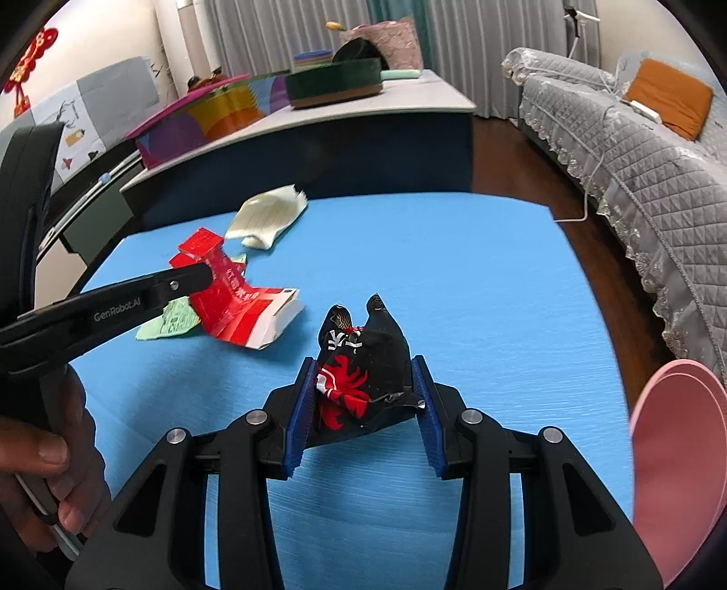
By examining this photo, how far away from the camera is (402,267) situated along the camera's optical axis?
22.0 cm

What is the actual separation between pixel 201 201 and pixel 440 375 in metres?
0.396

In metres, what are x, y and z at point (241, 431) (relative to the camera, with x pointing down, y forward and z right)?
(0.037, 0.067, -0.034)

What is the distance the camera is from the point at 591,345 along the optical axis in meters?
0.144

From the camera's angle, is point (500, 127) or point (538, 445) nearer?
point (538, 445)

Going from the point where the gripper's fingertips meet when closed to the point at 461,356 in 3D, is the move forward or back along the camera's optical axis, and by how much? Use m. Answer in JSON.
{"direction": "forward", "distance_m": 0.032}

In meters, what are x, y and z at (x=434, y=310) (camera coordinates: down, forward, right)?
(0.009, 0.188, 0.049)

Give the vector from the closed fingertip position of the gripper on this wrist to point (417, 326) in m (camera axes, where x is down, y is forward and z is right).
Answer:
(-0.018, 0.052, 0.035)

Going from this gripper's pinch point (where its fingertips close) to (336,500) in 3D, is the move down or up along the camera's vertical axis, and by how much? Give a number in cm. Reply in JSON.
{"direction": "down", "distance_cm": 6.9}

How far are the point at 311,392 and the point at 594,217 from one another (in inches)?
43.26

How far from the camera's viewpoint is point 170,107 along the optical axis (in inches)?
9.85

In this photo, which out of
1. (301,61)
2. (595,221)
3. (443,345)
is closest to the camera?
(443,345)

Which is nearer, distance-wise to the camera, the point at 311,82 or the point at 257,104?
the point at 311,82

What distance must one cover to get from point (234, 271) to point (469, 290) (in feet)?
0.580

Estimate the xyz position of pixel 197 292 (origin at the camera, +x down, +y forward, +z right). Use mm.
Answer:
(-3, 162, -110)

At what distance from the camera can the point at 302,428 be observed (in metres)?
0.081

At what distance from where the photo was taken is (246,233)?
25.5cm

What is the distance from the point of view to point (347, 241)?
0.254 meters

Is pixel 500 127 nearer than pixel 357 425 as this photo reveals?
No

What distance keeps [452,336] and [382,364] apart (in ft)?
0.282

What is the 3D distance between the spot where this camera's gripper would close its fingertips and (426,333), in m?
0.064

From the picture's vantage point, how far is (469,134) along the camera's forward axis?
0.778 feet

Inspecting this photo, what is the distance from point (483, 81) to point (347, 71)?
1889 millimetres

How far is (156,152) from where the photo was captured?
1.069ft

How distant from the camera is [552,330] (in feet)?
0.521

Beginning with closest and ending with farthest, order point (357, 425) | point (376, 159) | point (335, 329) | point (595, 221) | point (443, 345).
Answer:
point (357, 425) < point (335, 329) < point (443, 345) < point (376, 159) < point (595, 221)

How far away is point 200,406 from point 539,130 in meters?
1.509
